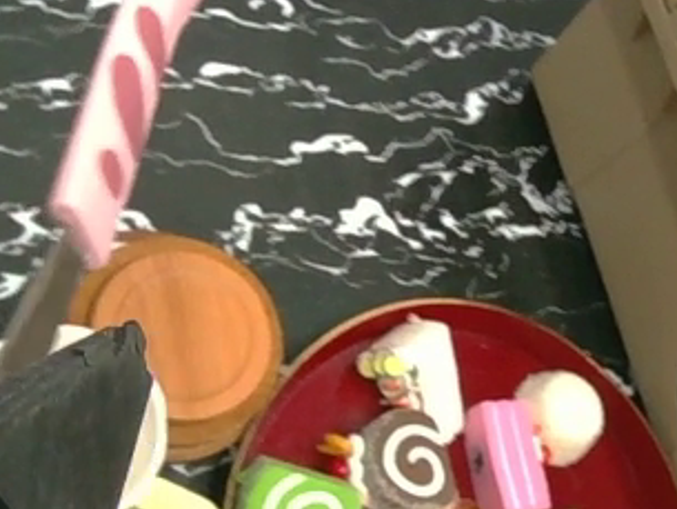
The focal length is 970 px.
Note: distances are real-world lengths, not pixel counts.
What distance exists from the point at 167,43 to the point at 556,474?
0.444 metres

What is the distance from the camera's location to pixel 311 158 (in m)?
0.618

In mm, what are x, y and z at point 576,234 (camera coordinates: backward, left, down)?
(-681, -172, -14)

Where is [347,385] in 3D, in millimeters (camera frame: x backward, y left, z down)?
(-556, -7, 75)

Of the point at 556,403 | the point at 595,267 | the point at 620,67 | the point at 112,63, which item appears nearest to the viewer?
the point at 112,63

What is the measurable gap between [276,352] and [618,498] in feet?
0.824

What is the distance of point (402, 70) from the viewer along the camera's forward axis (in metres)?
0.678

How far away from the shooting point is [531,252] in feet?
2.159

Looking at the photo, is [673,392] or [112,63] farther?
[673,392]

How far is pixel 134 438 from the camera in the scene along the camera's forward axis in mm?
153

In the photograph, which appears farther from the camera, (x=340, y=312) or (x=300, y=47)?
(x=300, y=47)

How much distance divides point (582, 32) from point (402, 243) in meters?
0.197

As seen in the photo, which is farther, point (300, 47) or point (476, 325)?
point (300, 47)

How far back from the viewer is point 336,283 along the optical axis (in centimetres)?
58.7

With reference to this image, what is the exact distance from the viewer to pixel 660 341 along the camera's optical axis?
60.8 cm

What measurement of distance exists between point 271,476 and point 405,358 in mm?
103

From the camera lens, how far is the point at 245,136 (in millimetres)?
604

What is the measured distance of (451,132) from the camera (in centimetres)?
67.4

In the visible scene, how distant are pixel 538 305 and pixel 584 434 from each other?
0.101 metres

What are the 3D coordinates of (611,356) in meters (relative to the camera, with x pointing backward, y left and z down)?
(-0.648, -0.189, 0.070)

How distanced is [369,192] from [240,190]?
0.283 ft

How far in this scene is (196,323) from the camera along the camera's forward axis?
496 mm

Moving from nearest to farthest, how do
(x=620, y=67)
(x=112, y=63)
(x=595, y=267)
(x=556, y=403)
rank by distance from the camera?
(x=112, y=63) → (x=556, y=403) → (x=620, y=67) → (x=595, y=267)
